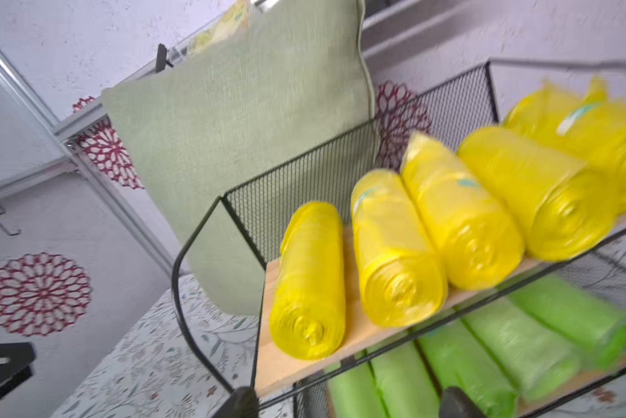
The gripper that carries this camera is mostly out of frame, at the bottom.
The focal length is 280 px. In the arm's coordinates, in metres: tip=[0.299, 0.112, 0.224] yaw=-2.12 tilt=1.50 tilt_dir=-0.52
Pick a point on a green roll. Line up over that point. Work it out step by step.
Green roll: pixel (599, 327)
Where the gripper would land: below the picture
Gap right in the picture ≈ 0.160 m
Gap up in the picture ≈ 0.111 m
Picture right, in the arm's axes = (cos(yaw), sin(yaw)) = (cos(-2.12), sin(-2.12)) = (-0.522, -0.853)
Picture up, in the arm's axes = (-sin(yaw), cos(yaw)) = (0.853, -0.522)
Move = gap right × picture right + gap up × picture up = 0.160 × (-0.522, -0.853) + 0.111 × (0.853, -0.522) = (0.011, -0.194) m
Target = tip + move = (0.299, 0.112) + (0.011, -0.194) = (0.310, -0.082) m
Length of the move = √(0.011² + (-0.194)²) = 0.194 m
Lined up already (within 0.02 m)? 0.194 ≥ 0.02, so no
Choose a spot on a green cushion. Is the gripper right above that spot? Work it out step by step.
Green cushion: pixel (219, 118)
Where the gripper would land: below the picture
Gap right in the picture ≈ -0.122 m
Gap up in the picture ≈ 0.293 m
Picture right, in the arm's axes = (cos(yaw), sin(yaw)) = (cos(-2.12), sin(-2.12)) = (-0.522, -0.853)
Picture up, in the arm's axes = (-sin(yaw), cos(yaw)) = (0.853, -0.522)
Move = gap right × picture right + gap up × picture up = -0.122 × (-0.522, -0.853) + 0.293 × (0.853, -0.522) = (0.314, -0.049) m
Target = tip + move = (0.299, 0.112) + (0.314, -0.049) = (0.613, 0.063) m
Length of the move = √(0.314² + (-0.049)²) = 0.318 m
Lined up (within 0.02 m)? 0.318 ≥ 0.02, so no
